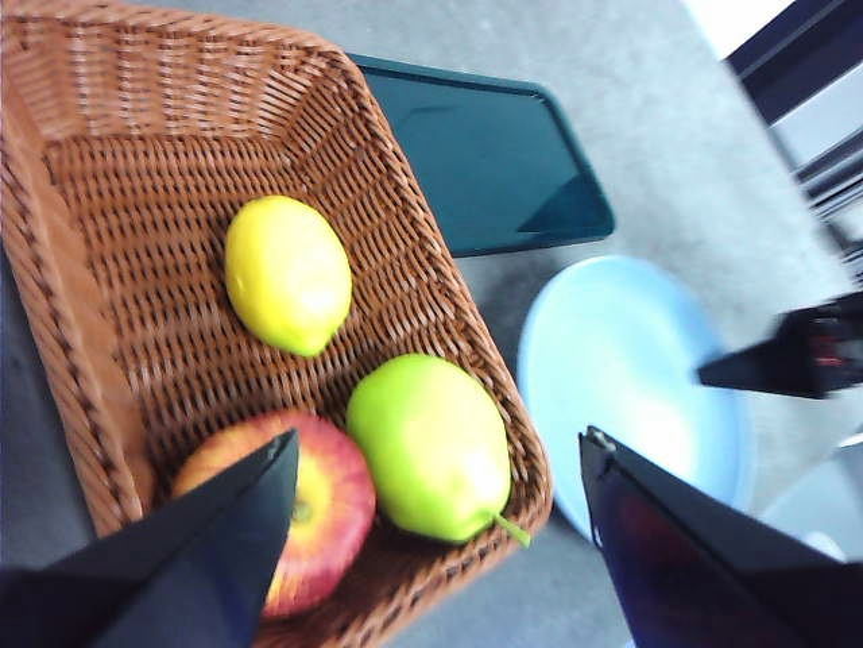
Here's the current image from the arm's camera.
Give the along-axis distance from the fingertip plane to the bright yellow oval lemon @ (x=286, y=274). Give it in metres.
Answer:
0.149 m.
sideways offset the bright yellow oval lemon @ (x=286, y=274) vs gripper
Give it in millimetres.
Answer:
Left 69 mm.
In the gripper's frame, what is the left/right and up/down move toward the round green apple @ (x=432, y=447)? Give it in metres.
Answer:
Left 0.004 m and down 0.065 m.
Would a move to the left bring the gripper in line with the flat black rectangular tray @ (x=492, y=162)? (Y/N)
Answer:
N.
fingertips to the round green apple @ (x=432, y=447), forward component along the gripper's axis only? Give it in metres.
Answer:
0.106 m.
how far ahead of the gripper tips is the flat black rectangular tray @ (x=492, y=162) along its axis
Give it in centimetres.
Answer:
39.8 cm.
